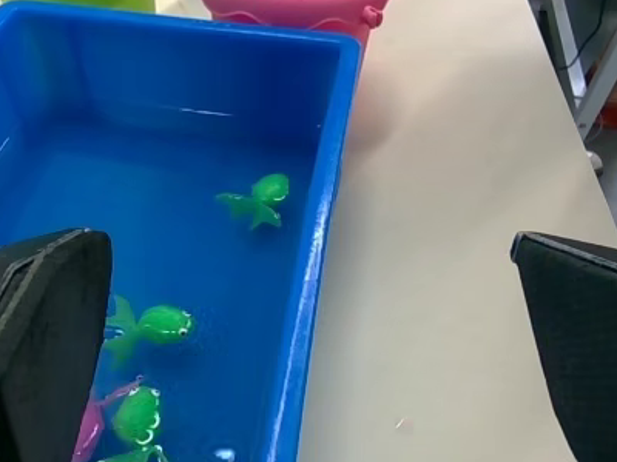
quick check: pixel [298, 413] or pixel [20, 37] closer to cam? Pixel [298, 413]
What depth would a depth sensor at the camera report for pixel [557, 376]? Approx. 88 millimeters
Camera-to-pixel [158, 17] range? Approx. 322 millimeters
